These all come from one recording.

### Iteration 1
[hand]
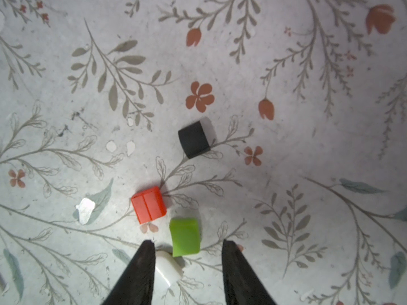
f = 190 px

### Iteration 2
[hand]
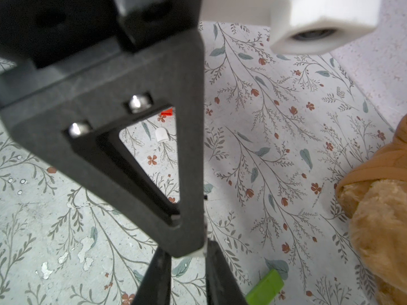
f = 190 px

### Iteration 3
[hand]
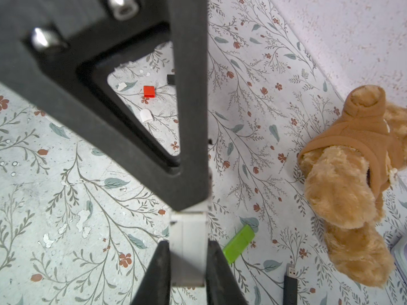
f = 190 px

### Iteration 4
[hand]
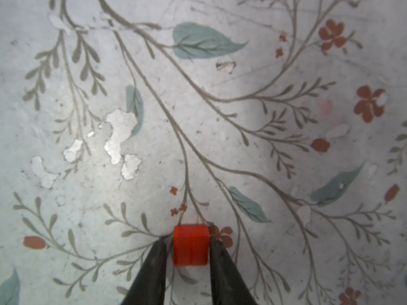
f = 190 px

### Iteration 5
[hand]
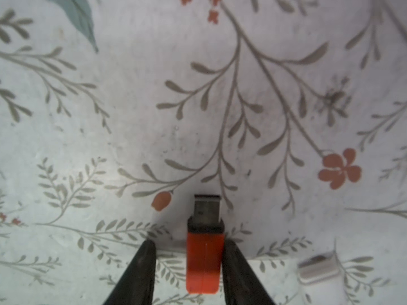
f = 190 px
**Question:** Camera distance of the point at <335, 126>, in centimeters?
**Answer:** ~8.0 cm.

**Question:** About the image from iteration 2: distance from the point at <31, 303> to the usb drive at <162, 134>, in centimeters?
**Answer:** ~21.4 cm.

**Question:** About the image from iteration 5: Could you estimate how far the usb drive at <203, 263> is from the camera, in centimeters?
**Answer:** ~9.3 cm.

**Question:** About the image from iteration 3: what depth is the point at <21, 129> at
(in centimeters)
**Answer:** ~22.2 cm.

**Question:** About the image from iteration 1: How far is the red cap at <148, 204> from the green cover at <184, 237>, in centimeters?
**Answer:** ~2.8 cm.

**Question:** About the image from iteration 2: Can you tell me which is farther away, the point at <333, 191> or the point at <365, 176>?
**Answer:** The point at <333, 191>.

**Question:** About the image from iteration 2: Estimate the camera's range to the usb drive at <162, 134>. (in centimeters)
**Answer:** ~26.5 cm.

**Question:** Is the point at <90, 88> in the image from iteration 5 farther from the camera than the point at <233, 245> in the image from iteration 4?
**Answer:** No.

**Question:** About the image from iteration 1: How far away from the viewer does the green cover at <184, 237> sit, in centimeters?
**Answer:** ~11.3 cm.

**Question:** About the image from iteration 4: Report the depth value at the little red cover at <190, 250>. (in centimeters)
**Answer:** ~9.2 cm.

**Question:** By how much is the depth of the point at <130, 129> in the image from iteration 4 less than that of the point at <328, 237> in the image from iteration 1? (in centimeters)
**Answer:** 4.2 cm.

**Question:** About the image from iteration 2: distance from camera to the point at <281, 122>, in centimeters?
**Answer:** ~33.0 cm.

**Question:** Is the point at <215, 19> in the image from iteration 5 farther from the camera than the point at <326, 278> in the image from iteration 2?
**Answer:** No.

